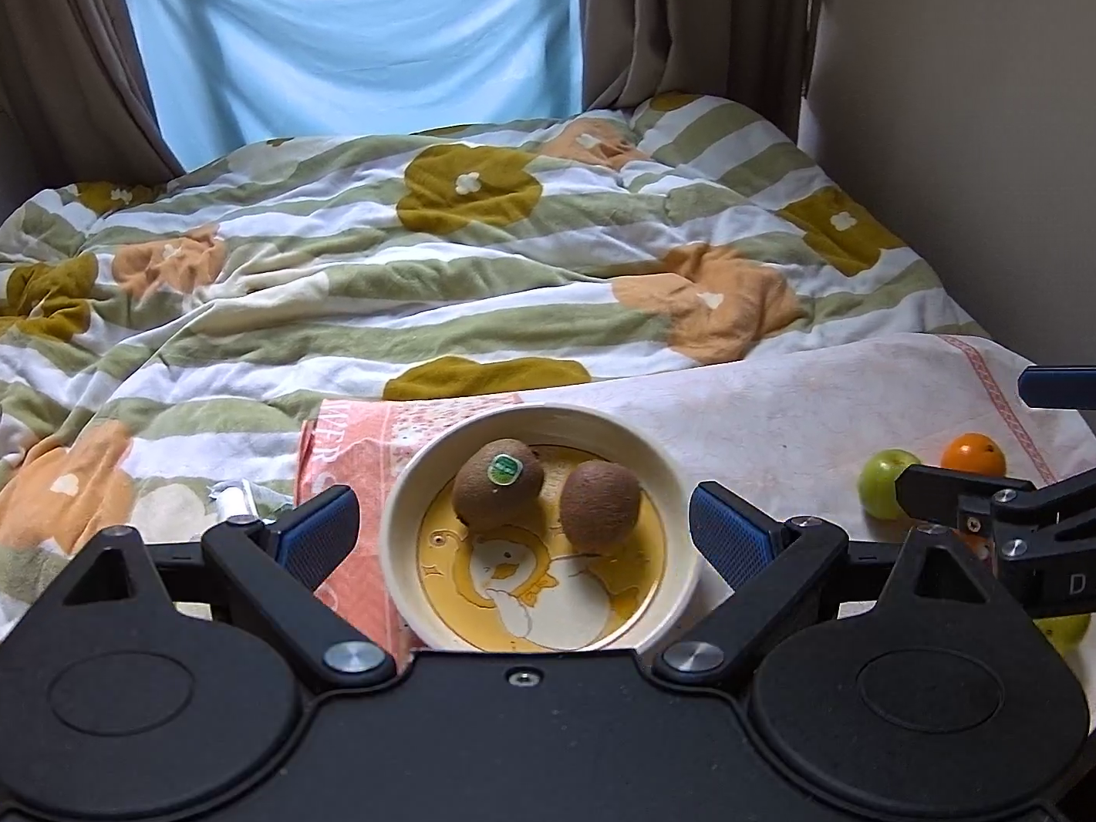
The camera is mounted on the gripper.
From the camera's view, which of the two is not the rightmost: the stickered kiwi at [500, 479] or the green apple at [878, 482]?
(A) the green apple (B) the stickered kiwi
Answer:
(B)
Is a rightward move in the image the correct choice for getting from the green apple at [878, 482] to the stickered kiwi at [500, 479]?
(A) yes (B) no
Answer:
(B)
